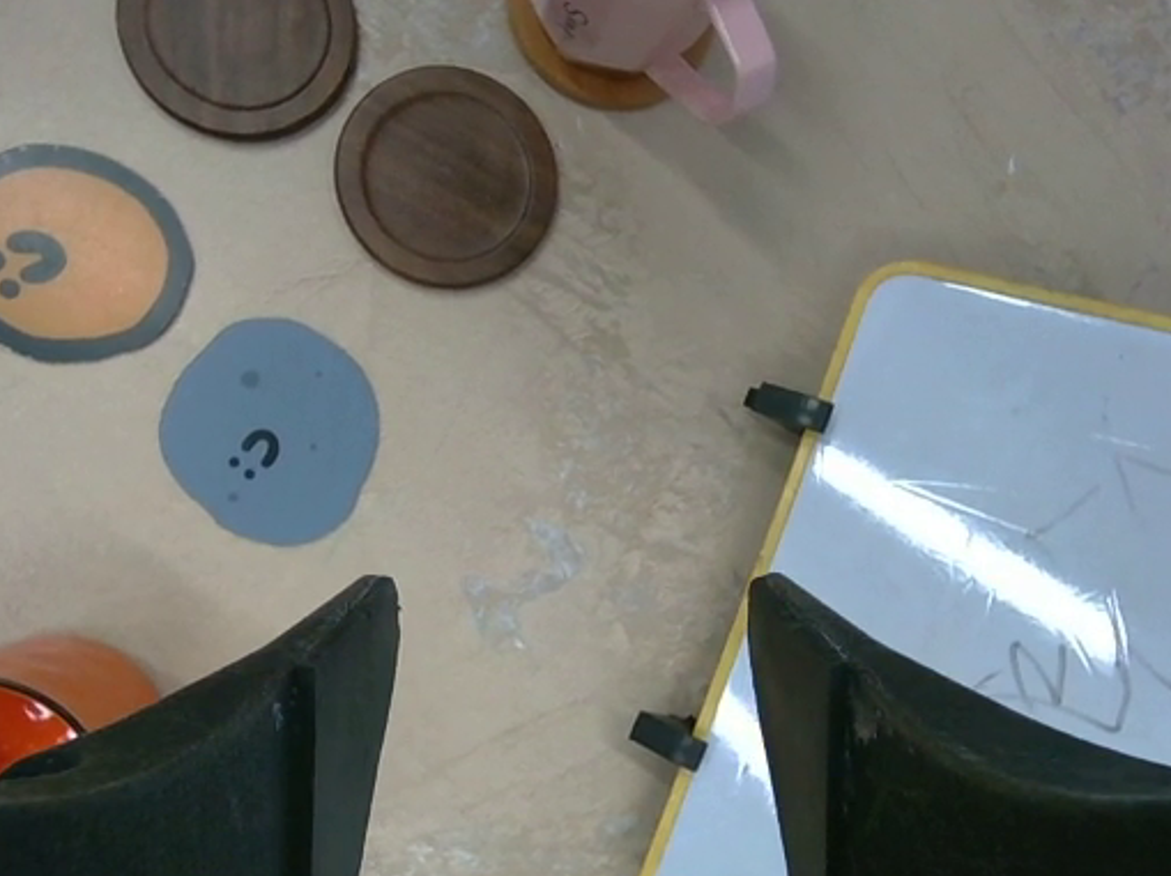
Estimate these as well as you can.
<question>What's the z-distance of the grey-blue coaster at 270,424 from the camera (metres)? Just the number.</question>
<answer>0.362</answer>
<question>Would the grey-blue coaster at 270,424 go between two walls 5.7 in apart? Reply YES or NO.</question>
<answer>YES</answer>
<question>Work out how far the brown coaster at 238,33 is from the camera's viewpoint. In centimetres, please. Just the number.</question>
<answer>35.1</answer>
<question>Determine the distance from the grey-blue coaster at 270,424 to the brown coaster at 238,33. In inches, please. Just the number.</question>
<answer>6.0</answer>
